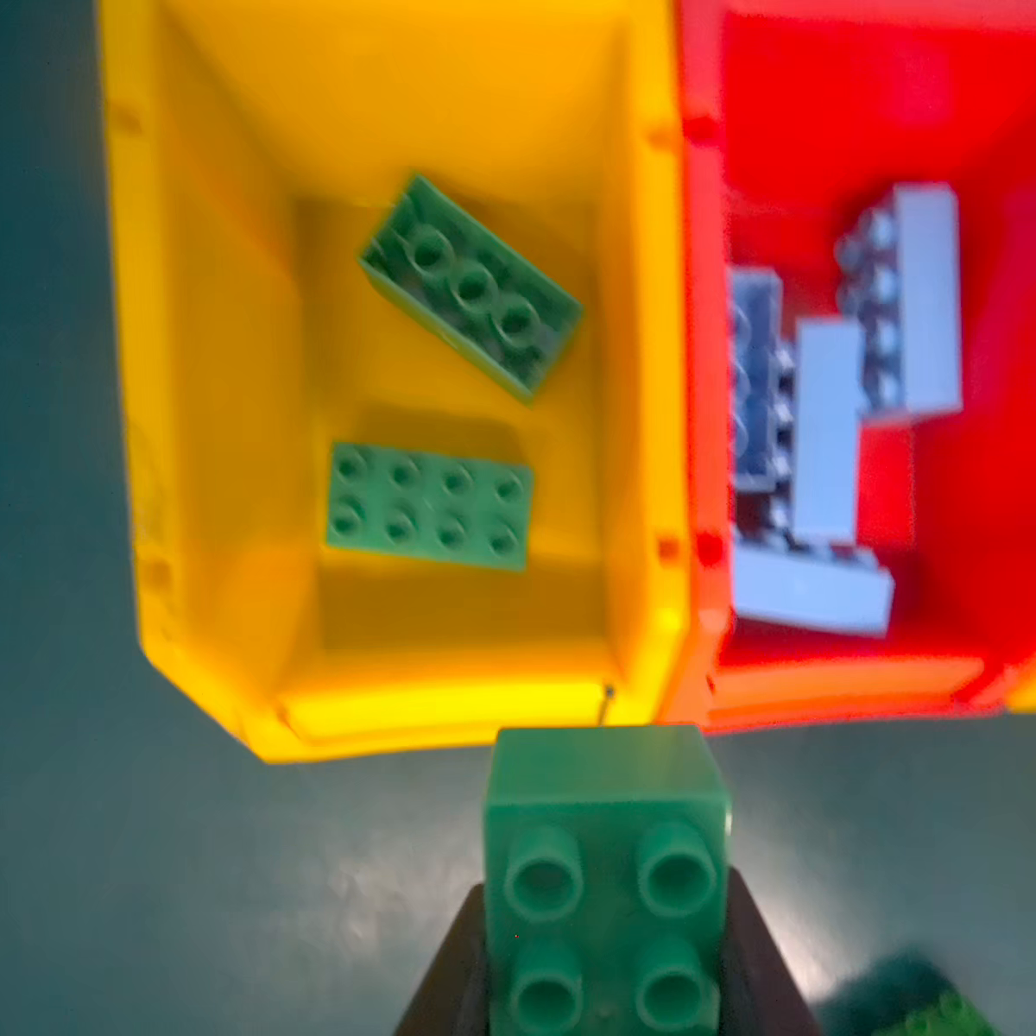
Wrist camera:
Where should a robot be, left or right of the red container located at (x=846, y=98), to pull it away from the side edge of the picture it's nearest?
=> left
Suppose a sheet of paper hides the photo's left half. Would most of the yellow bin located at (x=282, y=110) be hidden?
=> yes
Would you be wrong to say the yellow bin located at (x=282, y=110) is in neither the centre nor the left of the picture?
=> yes
